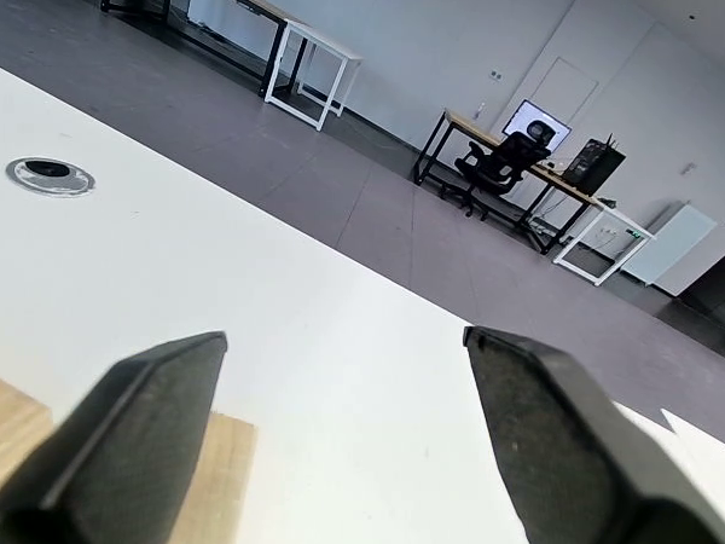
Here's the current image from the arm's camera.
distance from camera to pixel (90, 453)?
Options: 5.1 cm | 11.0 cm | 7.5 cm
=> 5.1 cm
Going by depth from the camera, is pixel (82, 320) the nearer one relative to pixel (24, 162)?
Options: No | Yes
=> Yes
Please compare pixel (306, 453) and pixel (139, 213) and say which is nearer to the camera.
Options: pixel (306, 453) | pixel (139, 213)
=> pixel (306, 453)
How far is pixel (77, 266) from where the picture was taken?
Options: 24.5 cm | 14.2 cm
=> 24.5 cm
